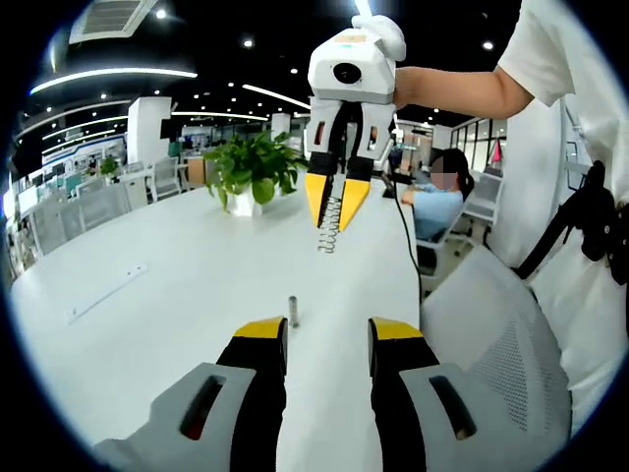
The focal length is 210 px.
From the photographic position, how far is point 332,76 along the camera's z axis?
137mm

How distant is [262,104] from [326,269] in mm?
6530

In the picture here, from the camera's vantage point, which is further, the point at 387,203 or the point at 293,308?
the point at 387,203

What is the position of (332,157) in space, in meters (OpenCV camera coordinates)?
(0.009, -0.067, 0.184)

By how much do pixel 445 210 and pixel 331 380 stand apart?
0.97 m

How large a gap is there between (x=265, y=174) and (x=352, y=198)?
0.51 metres

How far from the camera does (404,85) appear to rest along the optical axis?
7.46 inches

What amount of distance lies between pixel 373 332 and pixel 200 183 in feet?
16.05

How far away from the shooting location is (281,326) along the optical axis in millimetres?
93

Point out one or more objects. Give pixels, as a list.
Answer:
- white shirt [555,54]

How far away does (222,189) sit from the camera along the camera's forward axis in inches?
26.14

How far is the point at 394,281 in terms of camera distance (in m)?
0.42

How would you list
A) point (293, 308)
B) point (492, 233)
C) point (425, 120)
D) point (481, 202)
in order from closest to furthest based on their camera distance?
1. point (293, 308)
2. point (481, 202)
3. point (492, 233)
4. point (425, 120)

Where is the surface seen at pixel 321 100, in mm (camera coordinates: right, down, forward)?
(-1, -127, 176)

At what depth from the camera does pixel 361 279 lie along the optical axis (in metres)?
0.42

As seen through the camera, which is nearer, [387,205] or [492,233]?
[387,205]

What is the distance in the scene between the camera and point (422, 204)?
3.145ft

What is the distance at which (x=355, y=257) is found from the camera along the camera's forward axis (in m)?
0.51
